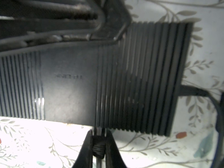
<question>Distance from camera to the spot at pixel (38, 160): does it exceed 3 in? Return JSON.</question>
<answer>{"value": true}</answer>
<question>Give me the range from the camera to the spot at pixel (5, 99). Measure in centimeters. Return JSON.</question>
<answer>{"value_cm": 6.5}</answer>
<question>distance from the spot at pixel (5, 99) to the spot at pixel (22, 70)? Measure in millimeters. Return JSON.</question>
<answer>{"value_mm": 33}</answer>
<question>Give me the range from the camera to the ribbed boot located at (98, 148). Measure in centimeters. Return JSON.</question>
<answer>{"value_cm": 8.1}</answer>
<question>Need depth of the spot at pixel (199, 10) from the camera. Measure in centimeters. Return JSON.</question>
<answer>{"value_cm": 7.8}</answer>
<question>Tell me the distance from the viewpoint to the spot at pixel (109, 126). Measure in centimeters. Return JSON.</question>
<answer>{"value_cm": 7.1}</answer>
